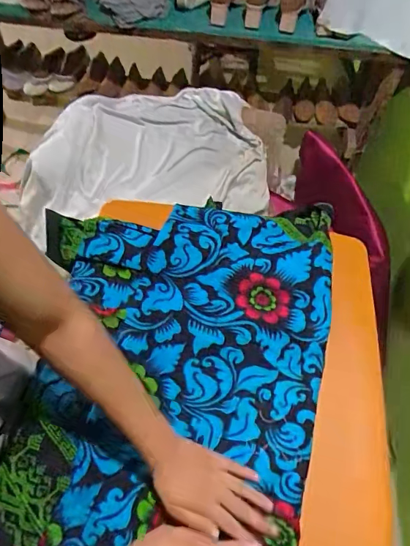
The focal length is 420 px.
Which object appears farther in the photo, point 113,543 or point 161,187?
point 161,187

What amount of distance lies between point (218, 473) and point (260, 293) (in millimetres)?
259

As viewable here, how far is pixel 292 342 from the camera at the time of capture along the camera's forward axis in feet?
1.999

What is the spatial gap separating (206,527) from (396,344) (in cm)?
86.6

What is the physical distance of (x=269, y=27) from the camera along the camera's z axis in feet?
4.063

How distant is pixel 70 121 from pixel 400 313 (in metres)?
1.005

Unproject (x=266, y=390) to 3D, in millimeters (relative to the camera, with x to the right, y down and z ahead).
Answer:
(86, 164, 582)

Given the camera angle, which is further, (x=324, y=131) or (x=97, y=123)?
(x=324, y=131)

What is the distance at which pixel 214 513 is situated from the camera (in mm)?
470

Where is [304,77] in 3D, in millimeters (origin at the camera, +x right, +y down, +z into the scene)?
(504, -995, 2120)

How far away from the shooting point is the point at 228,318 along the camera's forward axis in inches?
24.42

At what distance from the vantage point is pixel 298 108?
1.610 m

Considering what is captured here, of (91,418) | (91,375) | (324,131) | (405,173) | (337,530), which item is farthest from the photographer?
(324,131)

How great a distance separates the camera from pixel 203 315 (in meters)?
0.628

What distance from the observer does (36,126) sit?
6.300 feet

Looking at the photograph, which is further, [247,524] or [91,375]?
[247,524]

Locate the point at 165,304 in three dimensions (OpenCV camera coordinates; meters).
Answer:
(-0.059, 0.048, 0.625)

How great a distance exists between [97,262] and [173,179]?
367 millimetres

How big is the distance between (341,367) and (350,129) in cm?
123.2

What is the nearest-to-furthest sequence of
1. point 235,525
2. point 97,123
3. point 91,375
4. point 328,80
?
1. point 91,375
2. point 235,525
3. point 97,123
4. point 328,80

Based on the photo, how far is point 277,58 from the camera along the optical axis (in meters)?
2.033

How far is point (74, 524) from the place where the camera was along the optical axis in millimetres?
476

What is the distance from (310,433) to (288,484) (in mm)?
70
